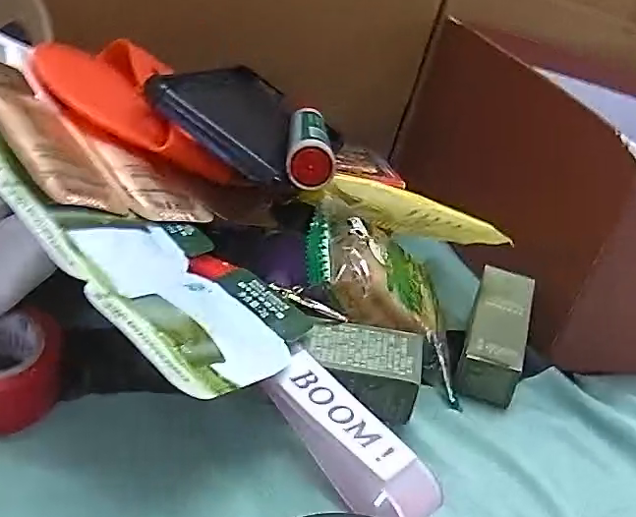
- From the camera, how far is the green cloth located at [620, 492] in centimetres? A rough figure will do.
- 25 centimeters.
